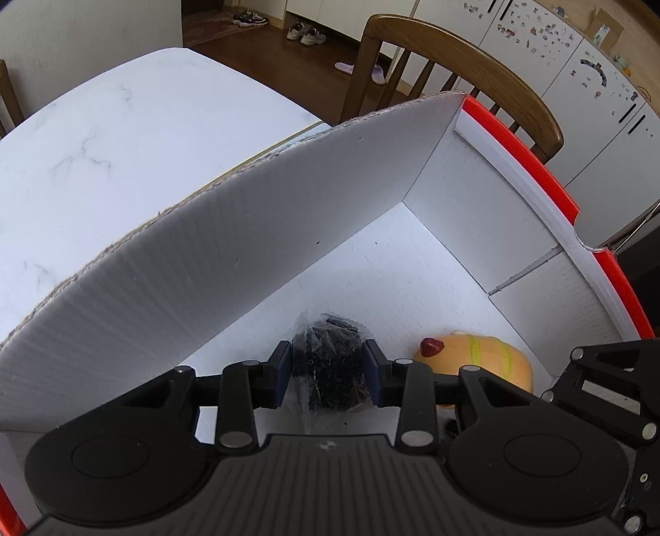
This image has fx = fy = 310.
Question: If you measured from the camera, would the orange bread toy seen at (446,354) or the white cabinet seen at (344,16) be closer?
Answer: orange bread toy

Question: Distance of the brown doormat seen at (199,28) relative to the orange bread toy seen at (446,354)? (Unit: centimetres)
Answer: 267.8

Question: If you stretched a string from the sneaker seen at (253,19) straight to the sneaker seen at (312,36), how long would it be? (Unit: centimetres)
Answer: 57.0

